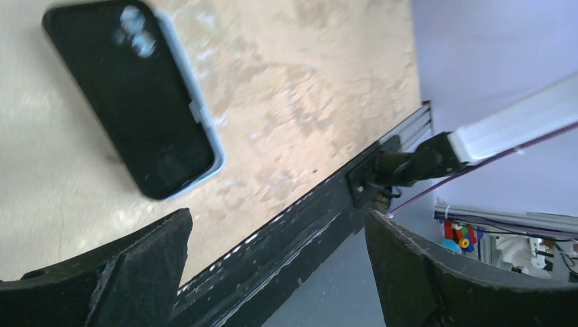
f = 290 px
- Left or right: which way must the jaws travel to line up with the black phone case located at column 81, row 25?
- left
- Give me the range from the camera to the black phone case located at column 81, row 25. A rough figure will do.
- around 20 cm
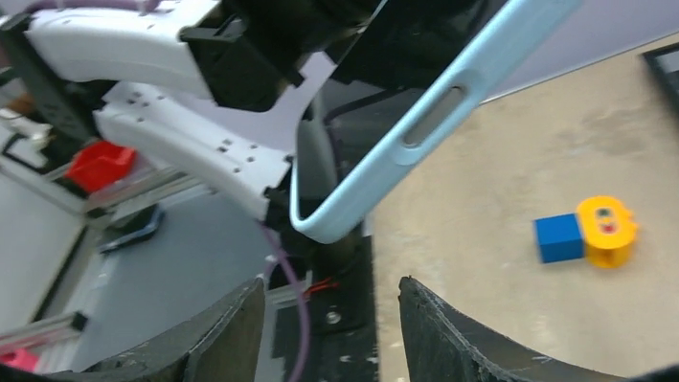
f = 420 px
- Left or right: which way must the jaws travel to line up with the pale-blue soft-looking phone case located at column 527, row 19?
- right
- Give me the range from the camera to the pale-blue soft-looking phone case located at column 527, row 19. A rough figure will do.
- around 8 cm
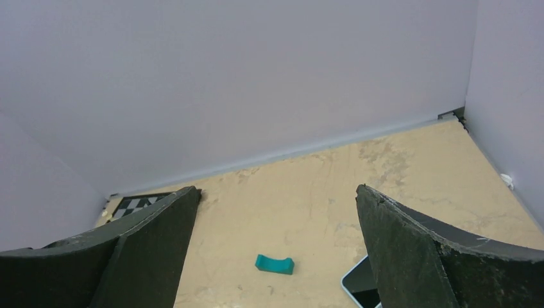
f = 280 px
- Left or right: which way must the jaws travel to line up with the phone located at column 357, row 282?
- right
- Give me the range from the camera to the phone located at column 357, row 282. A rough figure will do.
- around 49 cm
